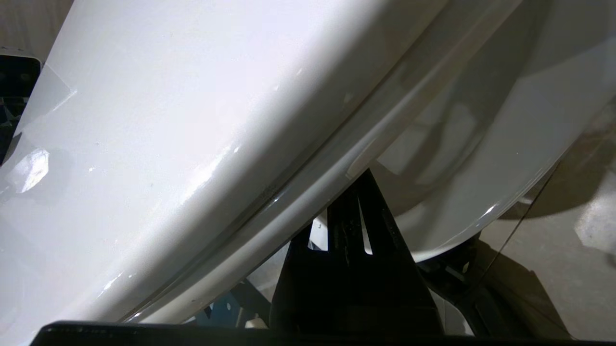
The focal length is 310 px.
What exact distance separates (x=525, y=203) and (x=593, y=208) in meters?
0.095

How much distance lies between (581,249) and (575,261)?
0.026 meters

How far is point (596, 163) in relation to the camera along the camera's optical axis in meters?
0.508

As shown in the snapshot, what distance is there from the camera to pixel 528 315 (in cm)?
61.7

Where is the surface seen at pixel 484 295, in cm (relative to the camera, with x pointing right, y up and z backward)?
(27.0, -19.0, -47.5)

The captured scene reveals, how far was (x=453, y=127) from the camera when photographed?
0.359 m

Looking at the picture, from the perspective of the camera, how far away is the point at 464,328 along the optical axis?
43.7cm

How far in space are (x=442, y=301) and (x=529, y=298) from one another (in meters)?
0.301

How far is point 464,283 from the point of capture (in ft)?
1.611

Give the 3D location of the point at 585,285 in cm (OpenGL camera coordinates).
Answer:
(48.6, -19.8, -54.1)

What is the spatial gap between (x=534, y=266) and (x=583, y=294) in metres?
0.079

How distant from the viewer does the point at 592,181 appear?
516 millimetres

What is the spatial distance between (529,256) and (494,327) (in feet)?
0.757

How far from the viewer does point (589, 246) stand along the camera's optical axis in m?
0.531

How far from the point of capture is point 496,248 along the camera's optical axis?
65.1cm

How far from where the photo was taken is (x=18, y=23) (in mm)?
484

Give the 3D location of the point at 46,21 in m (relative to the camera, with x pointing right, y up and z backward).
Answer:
(-0.432, 0.248, -0.502)

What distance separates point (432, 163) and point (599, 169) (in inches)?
14.16
